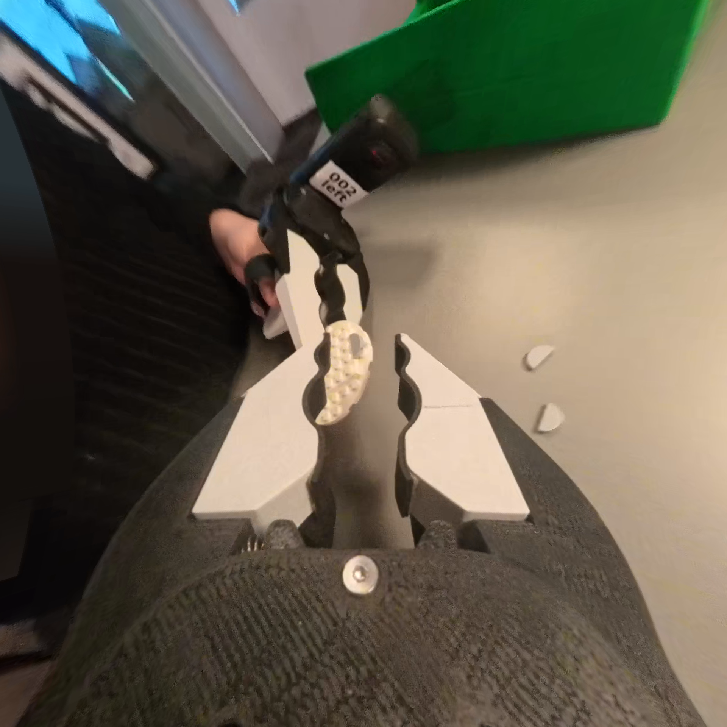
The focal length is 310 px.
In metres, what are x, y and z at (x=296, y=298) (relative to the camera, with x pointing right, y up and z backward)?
(-0.040, 0.039, -0.184)

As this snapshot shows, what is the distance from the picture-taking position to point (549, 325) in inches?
6.92

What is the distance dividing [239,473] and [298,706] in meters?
0.043

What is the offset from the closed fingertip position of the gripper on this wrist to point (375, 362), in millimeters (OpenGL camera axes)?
(10, -13, -74)

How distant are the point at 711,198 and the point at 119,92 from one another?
151.52 inches

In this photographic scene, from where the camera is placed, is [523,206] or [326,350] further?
[523,206]

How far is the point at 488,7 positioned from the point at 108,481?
1.229 ft

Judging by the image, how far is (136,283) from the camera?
9.17 inches

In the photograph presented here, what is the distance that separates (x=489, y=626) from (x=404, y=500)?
0.128 metres

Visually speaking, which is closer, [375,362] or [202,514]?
[202,514]

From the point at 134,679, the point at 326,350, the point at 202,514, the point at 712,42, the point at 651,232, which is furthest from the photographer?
the point at 712,42

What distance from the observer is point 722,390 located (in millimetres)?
129

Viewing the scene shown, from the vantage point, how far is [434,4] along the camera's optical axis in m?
0.346

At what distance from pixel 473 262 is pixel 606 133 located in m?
0.126

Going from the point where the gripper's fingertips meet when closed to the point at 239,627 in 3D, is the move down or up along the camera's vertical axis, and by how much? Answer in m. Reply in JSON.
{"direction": "down", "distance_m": 0.052}

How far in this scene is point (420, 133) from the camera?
11.13 inches

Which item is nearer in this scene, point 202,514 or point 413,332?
point 202,514

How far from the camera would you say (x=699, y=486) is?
0.393 feet

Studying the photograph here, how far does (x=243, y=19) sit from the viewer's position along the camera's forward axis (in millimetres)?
2151

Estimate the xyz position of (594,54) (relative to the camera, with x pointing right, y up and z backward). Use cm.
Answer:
(13.5, 18.0, -17.8)

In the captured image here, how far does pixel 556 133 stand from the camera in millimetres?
229

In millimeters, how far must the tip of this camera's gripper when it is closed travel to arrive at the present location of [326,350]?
32

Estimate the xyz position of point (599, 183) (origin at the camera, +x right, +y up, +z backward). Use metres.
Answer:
(0.154, 0.117, -0.199)

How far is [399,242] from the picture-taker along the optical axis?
10.69 inches

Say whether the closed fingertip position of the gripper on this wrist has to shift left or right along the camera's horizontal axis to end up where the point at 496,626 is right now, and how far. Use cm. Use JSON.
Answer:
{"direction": "right", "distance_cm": 2.0}

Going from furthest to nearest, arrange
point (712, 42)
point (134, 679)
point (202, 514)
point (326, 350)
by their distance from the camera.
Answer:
point (712, 42), point (326, 350), point (202, 514), point (134, 679)

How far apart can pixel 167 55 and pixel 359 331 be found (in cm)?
318.6
